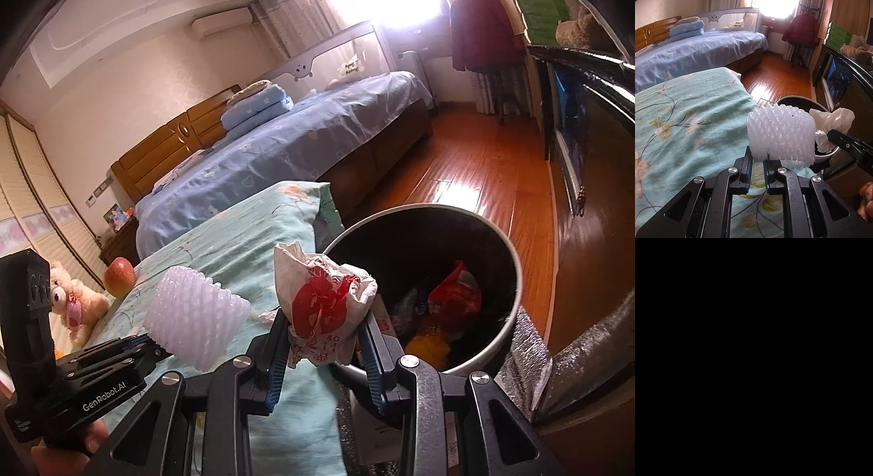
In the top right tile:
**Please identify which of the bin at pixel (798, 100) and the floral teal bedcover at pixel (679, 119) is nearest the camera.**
The floral teal bedcover

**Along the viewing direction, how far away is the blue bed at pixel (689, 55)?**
~0.461 meters

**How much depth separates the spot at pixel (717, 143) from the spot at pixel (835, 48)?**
~0.707 meters

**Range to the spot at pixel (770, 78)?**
~1.379 meters

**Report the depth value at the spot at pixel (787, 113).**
~0.100 meters

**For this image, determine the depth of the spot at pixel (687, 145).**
~0.157 meters

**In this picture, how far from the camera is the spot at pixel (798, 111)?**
~0.104 meters

